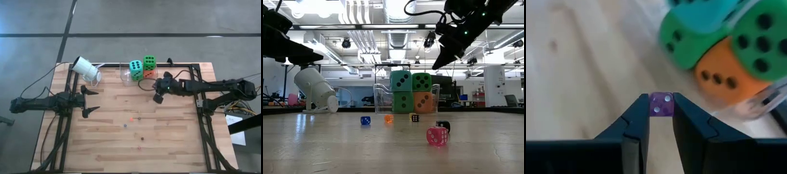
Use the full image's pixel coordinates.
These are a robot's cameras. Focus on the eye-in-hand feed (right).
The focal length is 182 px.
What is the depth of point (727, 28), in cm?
24.1
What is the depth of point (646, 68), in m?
0.29
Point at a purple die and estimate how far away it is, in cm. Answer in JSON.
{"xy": [662, 105], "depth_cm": 10.1}
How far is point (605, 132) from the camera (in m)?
0.06
